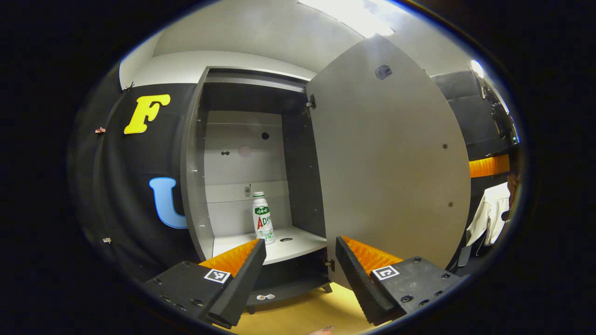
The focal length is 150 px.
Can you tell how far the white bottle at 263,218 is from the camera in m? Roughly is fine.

approx. 0.44 m

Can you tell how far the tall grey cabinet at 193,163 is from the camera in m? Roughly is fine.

approx. 0.33 m

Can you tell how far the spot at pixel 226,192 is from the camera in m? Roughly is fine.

approx. 0.56 m

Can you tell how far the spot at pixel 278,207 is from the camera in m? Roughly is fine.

approx. 0.64 m

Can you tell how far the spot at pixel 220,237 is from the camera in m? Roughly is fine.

approx. 0.49 m

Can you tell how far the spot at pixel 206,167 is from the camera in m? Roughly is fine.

approx. 0.53 m

